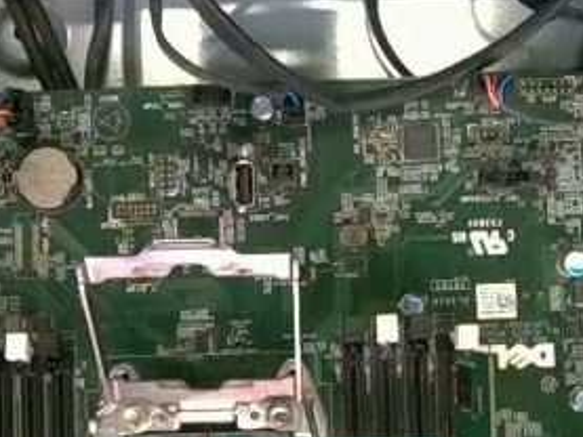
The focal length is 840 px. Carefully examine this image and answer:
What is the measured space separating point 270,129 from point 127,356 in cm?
8.8

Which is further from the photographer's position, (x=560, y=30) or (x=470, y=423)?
(x=560, y=30)

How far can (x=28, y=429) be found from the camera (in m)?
0.27

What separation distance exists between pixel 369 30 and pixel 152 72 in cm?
7.7

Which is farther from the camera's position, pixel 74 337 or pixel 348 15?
pixel 348 15

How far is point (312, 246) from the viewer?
0.27 m

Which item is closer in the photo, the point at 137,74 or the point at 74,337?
the point at 74,337

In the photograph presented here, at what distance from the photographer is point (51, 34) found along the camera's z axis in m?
0.29

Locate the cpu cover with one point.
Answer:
(192, 265)

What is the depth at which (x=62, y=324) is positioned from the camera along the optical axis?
0.893ft

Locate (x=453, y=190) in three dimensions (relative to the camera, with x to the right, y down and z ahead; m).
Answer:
(0.053, -0.009, 0.275)

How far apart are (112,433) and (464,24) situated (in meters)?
0.18

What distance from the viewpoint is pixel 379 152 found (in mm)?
276

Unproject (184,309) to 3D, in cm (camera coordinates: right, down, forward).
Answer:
(-3.5, 3.0, 27.2)

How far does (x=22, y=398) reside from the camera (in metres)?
0.27

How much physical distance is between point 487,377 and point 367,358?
4.2 cm

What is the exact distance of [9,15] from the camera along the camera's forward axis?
0.974 feet

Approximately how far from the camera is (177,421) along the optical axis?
0.26 metres
